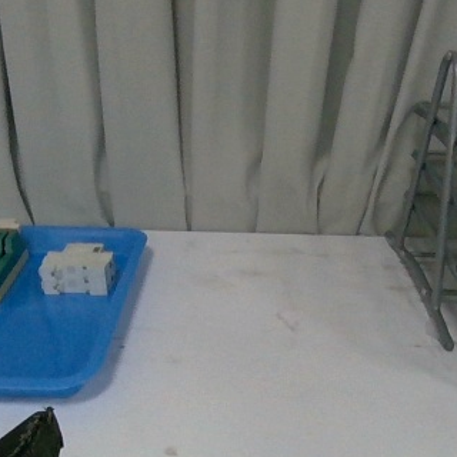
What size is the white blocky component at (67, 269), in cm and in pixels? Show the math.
Physical span ~ 8.3 cm
Endpoints: (39, 269), (114, 269)
Span in the image = 114 - 39 = 75 px
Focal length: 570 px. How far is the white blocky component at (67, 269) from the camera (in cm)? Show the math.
Depth = focal length * physical span / span in the image = 570 * 8.3 / 75 = 63.1 cm
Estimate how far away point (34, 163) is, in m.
0.746
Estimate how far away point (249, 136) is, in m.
0.729
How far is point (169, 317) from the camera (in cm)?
62.0
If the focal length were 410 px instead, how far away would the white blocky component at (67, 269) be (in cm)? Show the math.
Depth = focal length * physical span / span in the image = 410 * 8.3 / 75 = 45.4 cm
